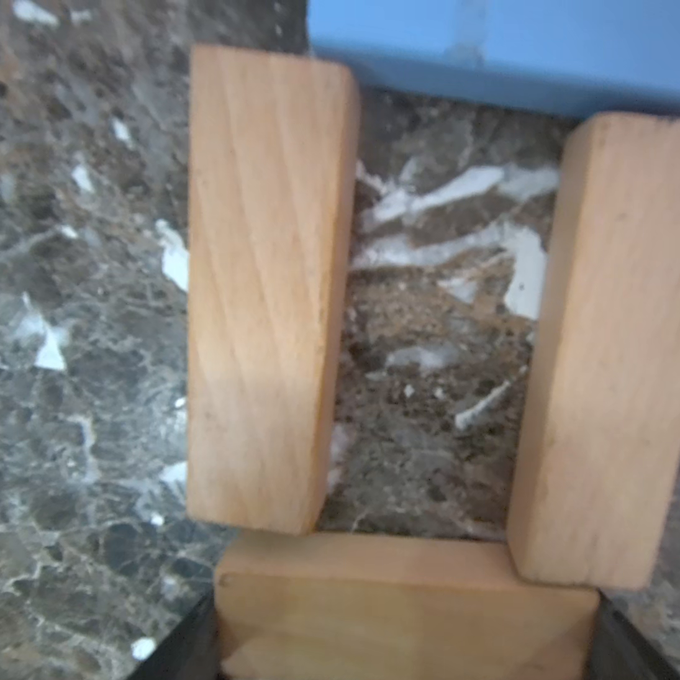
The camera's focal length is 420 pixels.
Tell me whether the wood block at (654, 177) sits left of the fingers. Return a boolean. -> false
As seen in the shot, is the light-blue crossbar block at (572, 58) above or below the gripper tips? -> The light-blue crossbar block at (572, 58) appears above the gripper tips in the shot.
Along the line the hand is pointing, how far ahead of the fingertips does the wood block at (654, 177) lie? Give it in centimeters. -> 0.7 cm or so.
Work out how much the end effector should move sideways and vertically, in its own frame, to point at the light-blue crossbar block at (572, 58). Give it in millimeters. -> You'd move 24 mm to the right and 99 mm up.
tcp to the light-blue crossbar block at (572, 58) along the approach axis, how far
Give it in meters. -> 0.011 m along the approach axis.
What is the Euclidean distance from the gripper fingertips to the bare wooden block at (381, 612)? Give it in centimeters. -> 1.6 cm.
